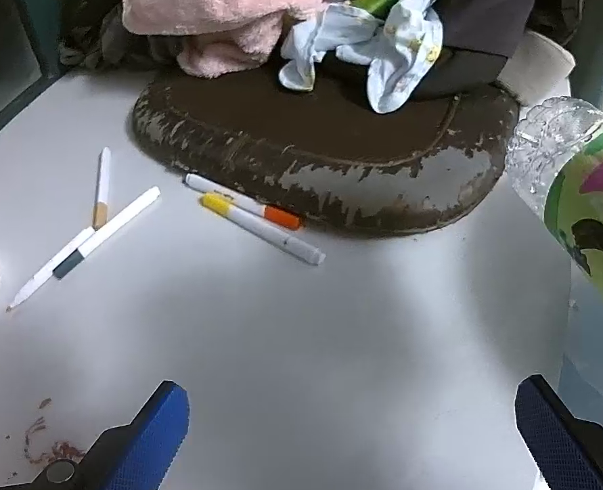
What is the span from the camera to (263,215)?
13.63 inches

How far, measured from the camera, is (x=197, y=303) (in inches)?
11.99

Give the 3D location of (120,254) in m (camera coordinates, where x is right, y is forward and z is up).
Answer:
(-0.161, 0.343, -0.006)

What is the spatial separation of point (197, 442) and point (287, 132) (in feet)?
0.84

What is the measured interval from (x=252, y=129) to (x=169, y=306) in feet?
0.56

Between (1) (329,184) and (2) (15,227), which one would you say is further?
(2) (15,227)

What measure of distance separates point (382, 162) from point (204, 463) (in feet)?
0.84

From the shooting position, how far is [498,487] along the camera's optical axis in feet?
0.66

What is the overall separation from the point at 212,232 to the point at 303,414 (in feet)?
0.56

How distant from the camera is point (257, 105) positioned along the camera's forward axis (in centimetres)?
38.5

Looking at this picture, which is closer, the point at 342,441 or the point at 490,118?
the point at 342,441

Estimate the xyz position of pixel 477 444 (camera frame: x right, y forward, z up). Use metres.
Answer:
(0.106, 0.219, -0.124)

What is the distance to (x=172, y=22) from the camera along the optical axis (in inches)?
14.53

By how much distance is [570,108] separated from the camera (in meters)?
0.15

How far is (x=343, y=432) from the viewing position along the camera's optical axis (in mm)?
236

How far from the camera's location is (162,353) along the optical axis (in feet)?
0.92

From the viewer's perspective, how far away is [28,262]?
35.1cm

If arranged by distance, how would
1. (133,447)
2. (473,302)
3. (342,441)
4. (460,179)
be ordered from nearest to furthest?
(133,447) < (342,441) < (473,302) < (460,179)

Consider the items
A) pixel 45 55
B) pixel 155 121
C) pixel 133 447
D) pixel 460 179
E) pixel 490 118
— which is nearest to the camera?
pixel 133 447

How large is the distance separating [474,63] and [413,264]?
0.21 meters

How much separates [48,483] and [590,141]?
0.671ft

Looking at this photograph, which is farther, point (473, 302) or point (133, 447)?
point (473, 302)

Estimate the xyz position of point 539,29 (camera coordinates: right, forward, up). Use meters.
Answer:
(0.248, 0.352, 0.240)
